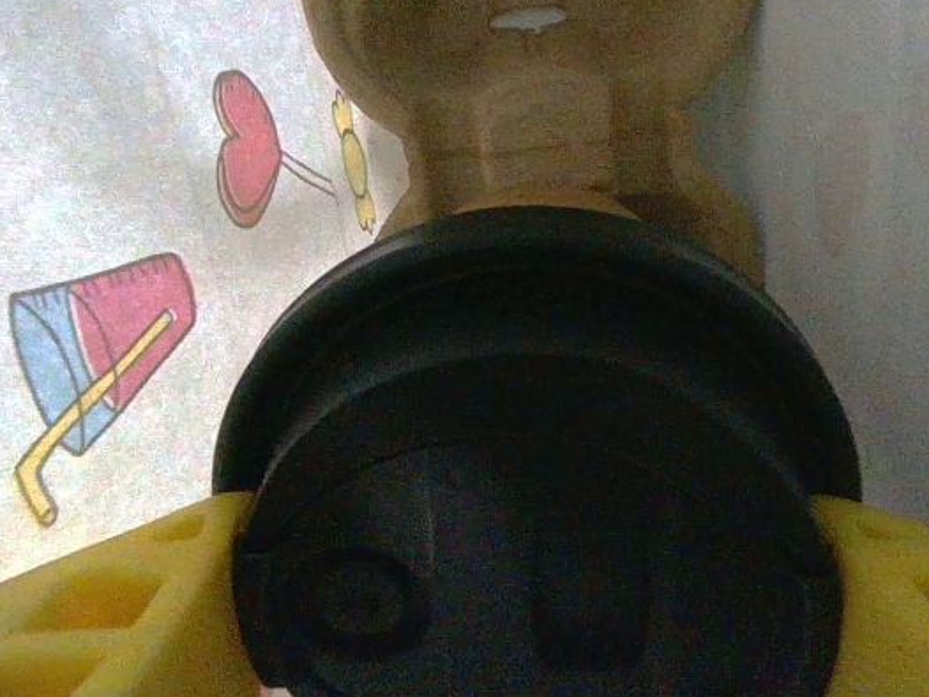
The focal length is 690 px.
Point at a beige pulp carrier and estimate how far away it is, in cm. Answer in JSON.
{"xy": [523, 29], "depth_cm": 18.9}
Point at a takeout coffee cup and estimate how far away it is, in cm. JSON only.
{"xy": [541, 454], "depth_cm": 7.4}
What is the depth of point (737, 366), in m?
0.084
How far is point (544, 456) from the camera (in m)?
0.074
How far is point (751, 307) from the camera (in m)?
0.083
